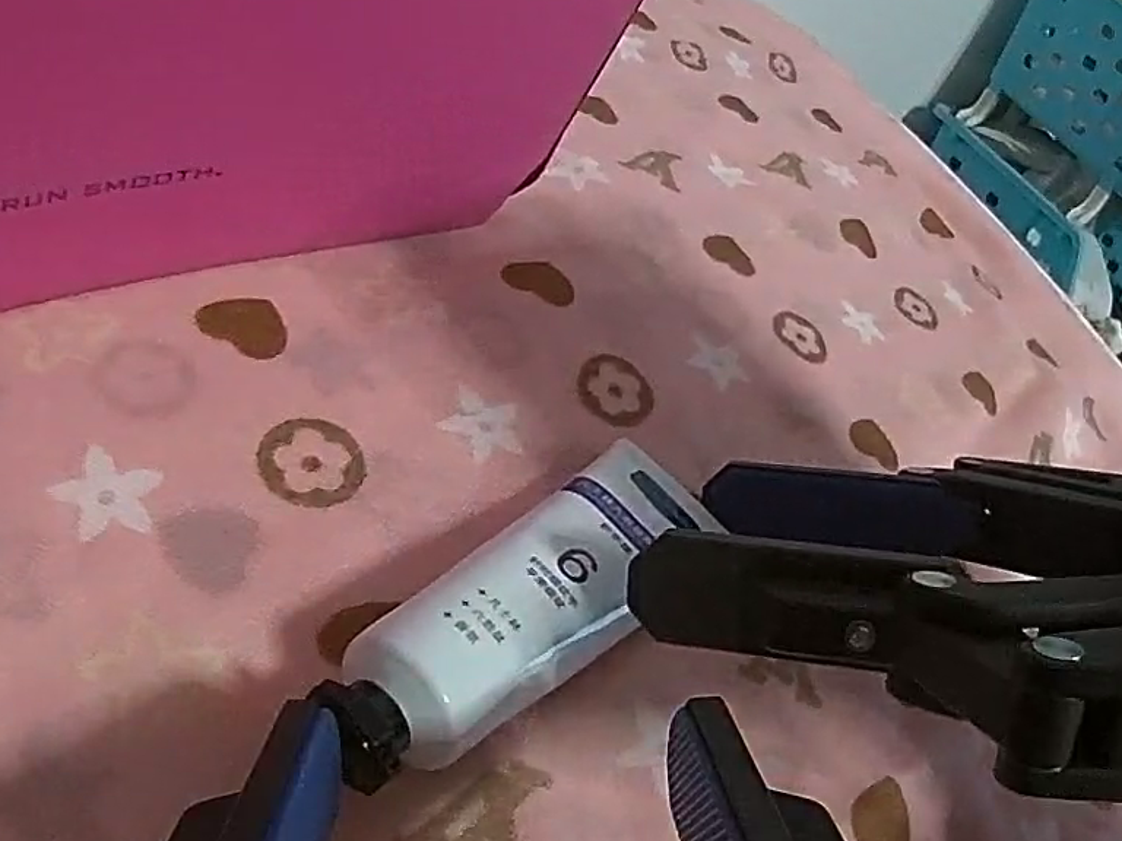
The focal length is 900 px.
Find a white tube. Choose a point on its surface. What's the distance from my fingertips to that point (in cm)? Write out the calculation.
Where the fingertips would meet: at (506, 725), depth ≈ 13.1 cm
White tube: at (532, 608), depth ≈ 14.2 cm
Forward = object depth - fingertip depth = 14.2 - 13.1 = 1.1 cm
Right of the fingertips ≈ 0.4 cm
Down from the fingertips ≈ -1.6 cm
Straight-line distance = sqrt(forward^2 + right^2 + down^2) = sqrt(1.1^2 + 0.4^2 + (-1.6)^2) = 2.0 cm
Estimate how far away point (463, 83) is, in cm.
17.9
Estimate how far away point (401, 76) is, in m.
0.17
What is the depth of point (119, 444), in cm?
15.5
